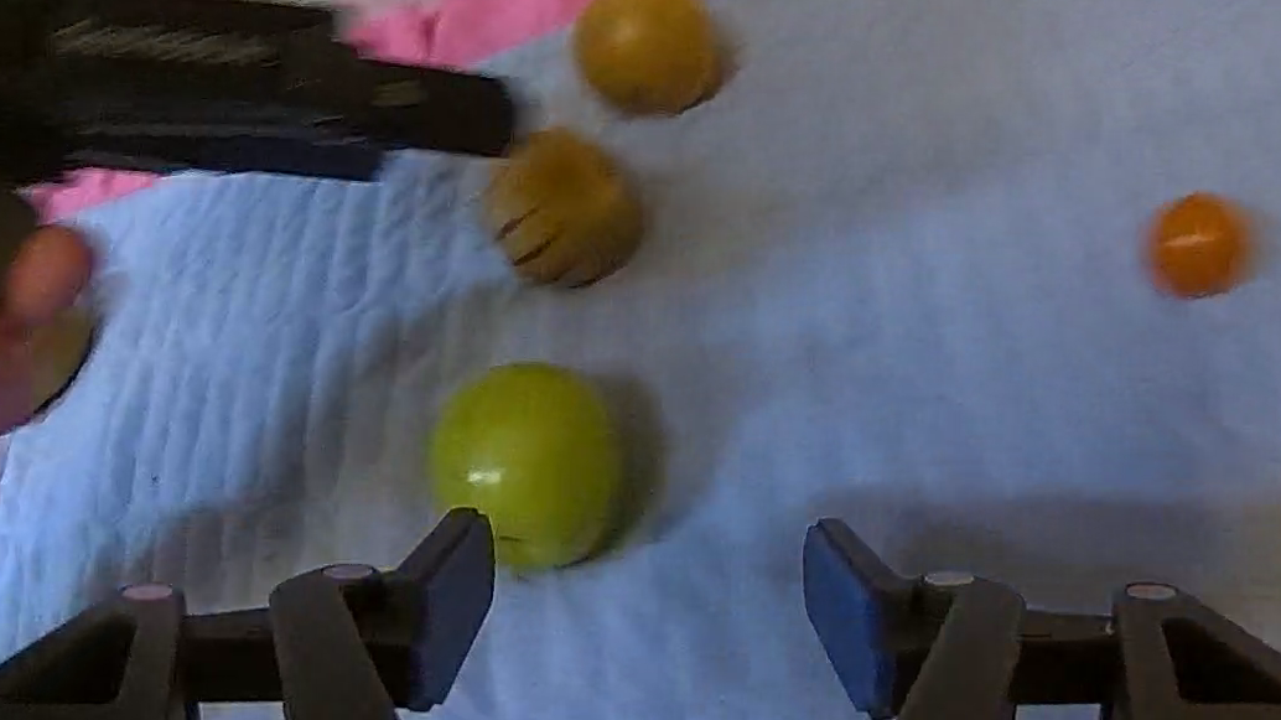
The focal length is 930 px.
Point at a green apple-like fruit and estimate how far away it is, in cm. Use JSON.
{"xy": [528, 464], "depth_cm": 20.2}
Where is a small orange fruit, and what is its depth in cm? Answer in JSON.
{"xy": [1197, 241], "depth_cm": 19.4}
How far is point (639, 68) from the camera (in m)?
0.28
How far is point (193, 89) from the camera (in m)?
0.14
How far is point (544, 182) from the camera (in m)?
0.25
